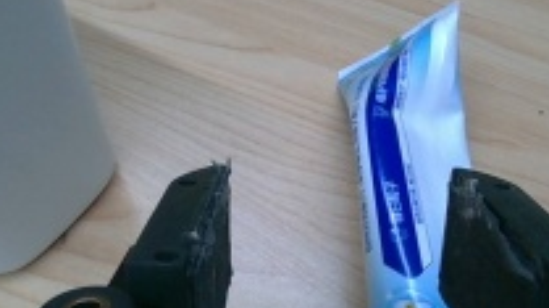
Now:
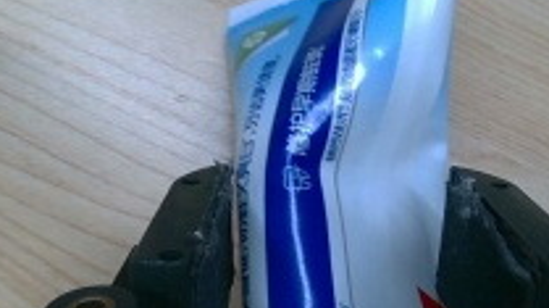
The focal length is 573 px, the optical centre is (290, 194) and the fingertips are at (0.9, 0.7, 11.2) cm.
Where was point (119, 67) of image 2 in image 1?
[282, 100]
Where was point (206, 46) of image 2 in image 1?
[328, 89]
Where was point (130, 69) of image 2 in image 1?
[287, 100]
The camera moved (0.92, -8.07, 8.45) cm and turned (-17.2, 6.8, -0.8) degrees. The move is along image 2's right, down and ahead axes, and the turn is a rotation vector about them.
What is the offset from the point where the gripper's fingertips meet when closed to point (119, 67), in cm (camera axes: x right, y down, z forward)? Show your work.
Match in image 1: (282, 100)
Lens distortion: small
With the camera's turn undone = (282, 100) rotated by (17.2, -6.8, 0.8) degrees = (211, -95)
Shift in y = -95 − 67 = -162 px
Pixels from centre = -95 − 194 = -289 px
Depth = (focal length × move down − pixels from centre × move ahead) ÷ shift = (573 × (-8.07) − (-289) × 8.45) ÷ (-162) = (-4624.11 − (-2442.05)) ÷ (-162) = -2182.06 ÷ (-162) = 13.5 cm
Right of the camera = (x − centre x) × depth ÷ focal length = (119 − 290) × 13.5 ÷ 573 = -4.0 cm
Down from the camera = (y − centre y) × depth ÷ focal length = (67 − 194) × 13.5 ÷ 573 = -3.0 cm
From the fingertips = (right, down, depth) − fingertips = (-4.0, -3.0, 13.5) − (0.9, 0.7, 11.2) = (-4.9, -3.7, 2.3) cm
Between the fingers? no
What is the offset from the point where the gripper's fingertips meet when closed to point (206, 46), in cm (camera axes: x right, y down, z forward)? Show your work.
Match in image 1: (328, 89)
Lens distortion: small
With the camera's turn undone = (328, 89) rotated by (17.2, -6.8, 0.8) degrees = (263, -105)
Shift in y = -105 − 46 = -151 px
Pixels from centre = -105 − 194 = -299 px
Depth = (focal length × move down − pixels from centre × move ahead) ÷ shift = (573 × (-8.07) − (-299) × 8.45) ÷ (-151) = (-4624.11 − (-2526.55)) ÷ (-151) = -2097.56 ÷ (-151) = 13.9 cm
Right of the camera = (x − centre x) × depth ÷ focal length = (206 − 290) × 13.9 ÷ 573 = -2.0 cm
Down from the camera = (y − centre y) × depth ÷ focal length = (46 − 194) × 13.9 ÷ 573 = -3.6 cm
From the fingertips = (right, down, depth) − fingertips = (-2.0, -3.6, 13.9) − (0.9, 0.7, 11.2) = (-2.9, -4.3, 2.7) cm
Between the fingers? no
